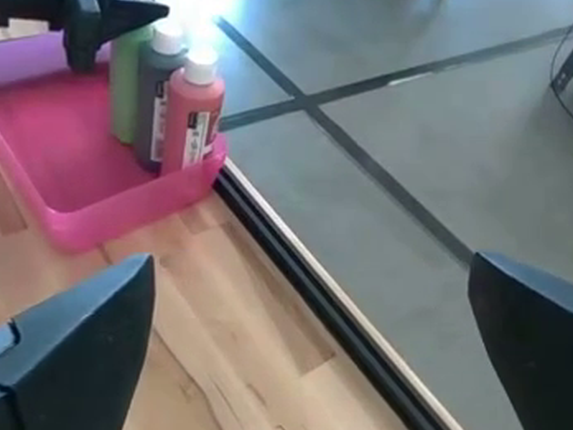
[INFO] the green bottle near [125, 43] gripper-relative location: Left by 151 mm / up by 6 mm / forward by 419 mm
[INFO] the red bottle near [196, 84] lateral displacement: Left by 79 mm
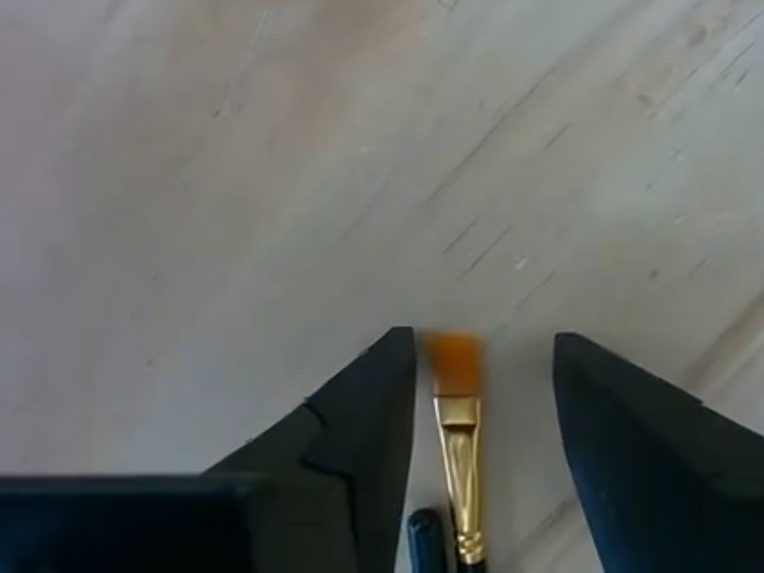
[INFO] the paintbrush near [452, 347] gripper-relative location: Left by 6 mm / up by 3 mm / back by 2 mm
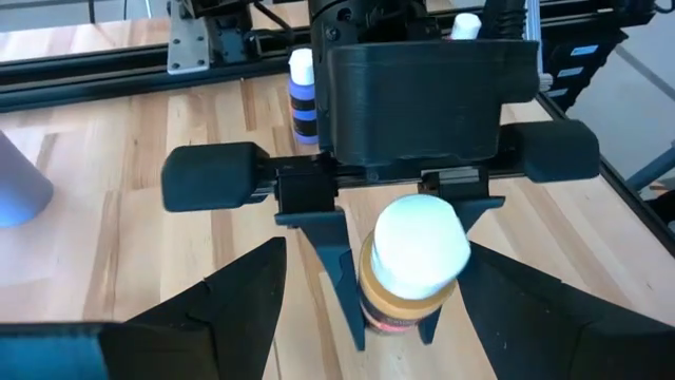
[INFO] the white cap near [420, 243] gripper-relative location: Right by 12 mm / up by 10 mm / back by 13 mm
